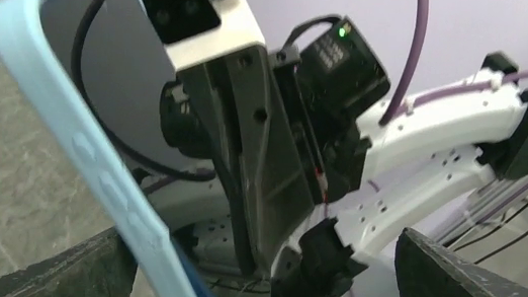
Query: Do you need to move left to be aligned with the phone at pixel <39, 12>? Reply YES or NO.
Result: YES
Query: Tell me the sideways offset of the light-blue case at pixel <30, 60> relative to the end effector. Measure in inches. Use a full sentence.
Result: The off-center distance of the light-blue case at pixel <30, 60> from the gripper centerline is 2.0 in left.
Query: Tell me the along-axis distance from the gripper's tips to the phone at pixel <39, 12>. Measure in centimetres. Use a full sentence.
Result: For the fingertips to be even with the phone at pixel <39, 12>, the arm must advance 1.2 cm.
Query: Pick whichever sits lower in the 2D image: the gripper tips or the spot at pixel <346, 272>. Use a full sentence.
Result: In the 2D image, the spot at pixel <346, 272> appears lower than the gripper tips.
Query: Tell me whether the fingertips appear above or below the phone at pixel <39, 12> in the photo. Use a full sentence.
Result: The fingertips appear below the phone at pixel <39, 12> in the photo.
